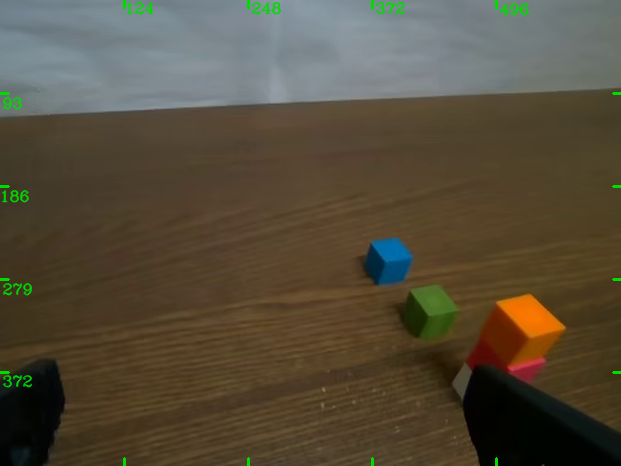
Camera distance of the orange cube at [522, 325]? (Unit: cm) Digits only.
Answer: 23.1
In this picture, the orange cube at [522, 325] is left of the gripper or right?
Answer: right
